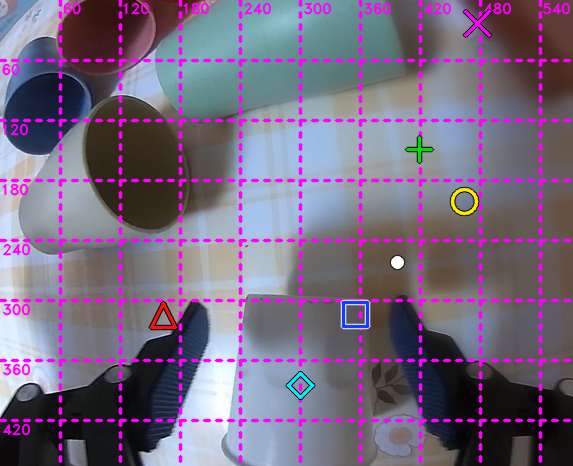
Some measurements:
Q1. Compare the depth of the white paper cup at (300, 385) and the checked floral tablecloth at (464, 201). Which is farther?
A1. the checked floral tablecloth

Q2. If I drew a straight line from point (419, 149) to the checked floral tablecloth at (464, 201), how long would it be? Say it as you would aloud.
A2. three centimetres

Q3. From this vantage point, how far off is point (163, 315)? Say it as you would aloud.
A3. nineteen centimetres

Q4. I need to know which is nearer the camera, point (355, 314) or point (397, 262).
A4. point (355, 314)

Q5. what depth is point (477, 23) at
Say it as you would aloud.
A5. fourteen centimetres

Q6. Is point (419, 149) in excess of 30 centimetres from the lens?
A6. nope

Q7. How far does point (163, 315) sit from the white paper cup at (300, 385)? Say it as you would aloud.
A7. eleven centimetres

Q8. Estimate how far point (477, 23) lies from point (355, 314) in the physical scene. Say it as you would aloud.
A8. seventeen centimetres

